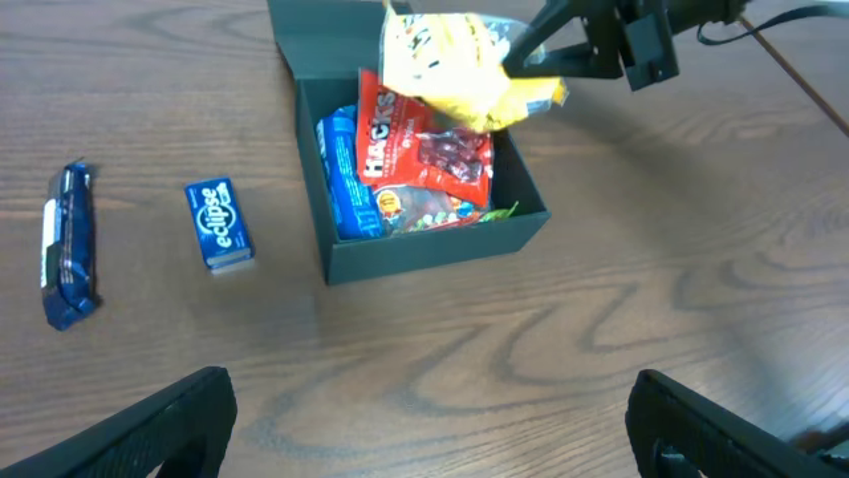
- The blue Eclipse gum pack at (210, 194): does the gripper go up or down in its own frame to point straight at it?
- In the gripper frame, pointing straight at the blue Eclipse gum pack at (210, 194) requires the gripper to move down.
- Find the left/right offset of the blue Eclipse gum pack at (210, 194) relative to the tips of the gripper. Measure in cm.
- Maybe 19.4 centimetres left.
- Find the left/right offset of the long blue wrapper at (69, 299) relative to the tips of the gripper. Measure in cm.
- Maybe 26.4 centimetres left.
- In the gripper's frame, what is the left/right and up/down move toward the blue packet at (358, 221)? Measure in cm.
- The in-plane displacement from the gripper axis to the blue packet at (358, 221) amounts to 6.0 centimetres left and 8.1 centimetres down.
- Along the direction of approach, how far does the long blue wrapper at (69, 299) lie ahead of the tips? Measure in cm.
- The long blue wrapper at (69, 299) is 19.1 centimetres ahead.
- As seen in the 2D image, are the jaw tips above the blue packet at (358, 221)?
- No.
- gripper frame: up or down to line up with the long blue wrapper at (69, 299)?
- To aim directly at the long blue wrapper at (69, 299), the end effector must shift, in its own frame, down.
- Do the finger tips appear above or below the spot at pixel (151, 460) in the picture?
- In the picture, the finger tips are above the spot at pixel (151, 460).
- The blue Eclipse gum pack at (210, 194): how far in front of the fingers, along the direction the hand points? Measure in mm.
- 289 millimetres in the pointing direction.
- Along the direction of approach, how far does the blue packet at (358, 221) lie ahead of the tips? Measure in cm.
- About 27.8 centimetres.
